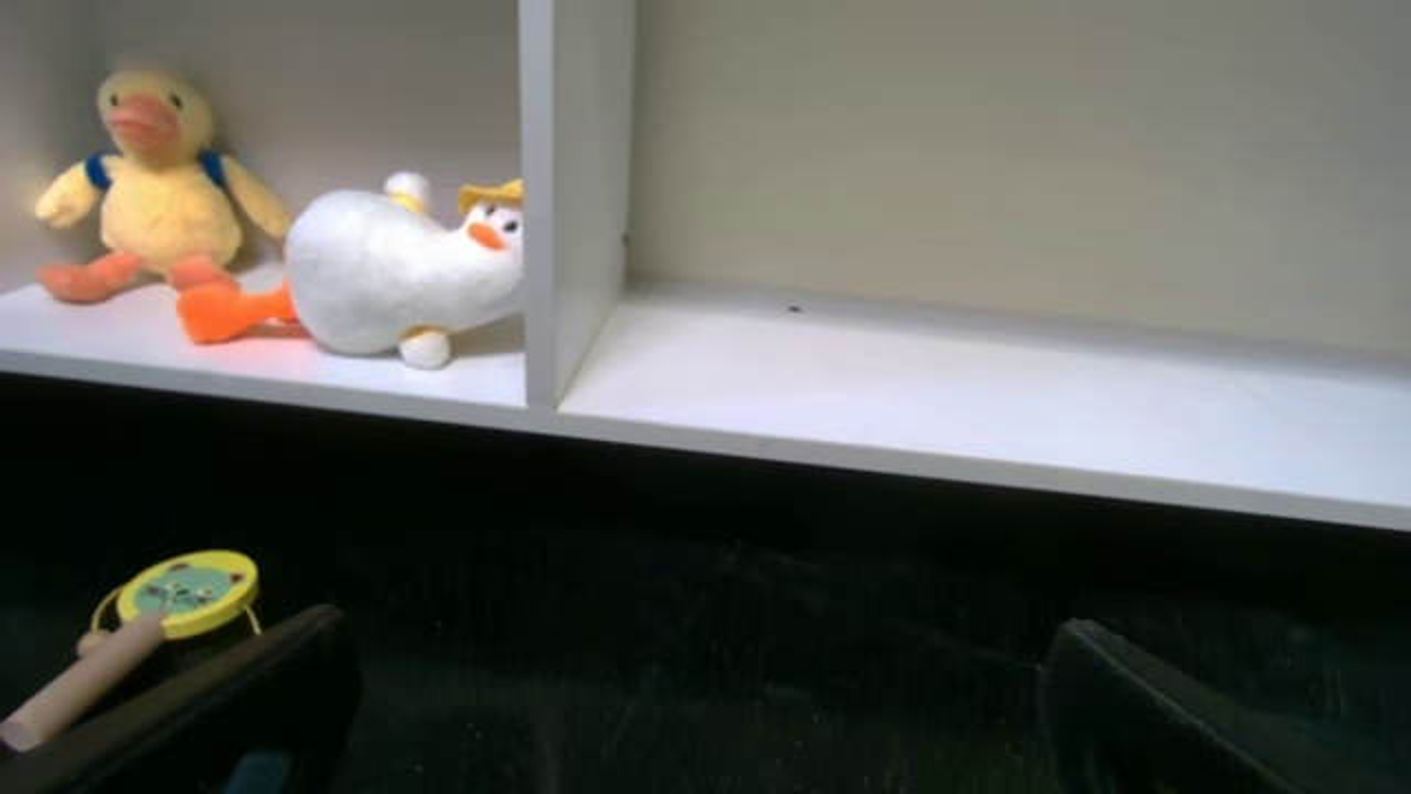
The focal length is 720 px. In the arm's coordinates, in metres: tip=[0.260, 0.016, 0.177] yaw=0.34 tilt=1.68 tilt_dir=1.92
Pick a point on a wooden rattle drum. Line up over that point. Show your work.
Wooden rattle drum: pixel (192, 592)
Spot straight below the gripper: below the picture
Offset right in the picture ≈ -0.216 m
Offset up in the picture ≈ 0.138 m
Picture right, in the arm's axes = (cos(yaw), sin(yaw)) = (cos(0.34), sin(0.34)) = (0.943, 0.333)
Picture up, in the arm's axes = (-sin(yaw), cos(yaw)) = (-0.333, 0.943)
Move = offset right · picture right + offset up · picture up = -0.216 · (0.943, 0.333) + 0.138 · (-0.333, 0.943) = (-0.250, 0.058) m
Goal = tip + move = (0.260, 0.016) + (-0.250, 0.058) = (0.010, 0.074) m
Length of the move = √((-0.250)² + 0.058²) = 0.257 m
Lined up before moving (within 0.02 m)? 0.257 ≥ 0.02, so no
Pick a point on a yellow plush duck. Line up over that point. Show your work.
Yellow plush duck: pixel (164, 179)
Spot straight below the gripper: below the picture
Offset right in the picture ≈ -0.310 m
Offset up in the picture ≈ 0.300 m
Picture right, in the arm's axes = (cos(yaw), sin(yaw)) = (cos(0.34), sin(0.34)) = (0.943, 0.333)
Picture up, in the arm's axes = (-sin(yaw), cos(yaw)) = (-0.333, 0.943)
Move = offset right · picture right + offset up · picture up = -0.310 · (0.943, 0.333) + 0.300 · (-0.333, 0.943) = (-0.392, 0.180) m
Goal = tip + move = (0.260, 0.016) + (-0.392, 0.180) = (-0.132, 0.196) m
Length of the move = √((-0.392)² + 0.180²) = 0.431 m
Lined up before moving (within 0.02 m)? 0.431 ≥ 0.02, so no
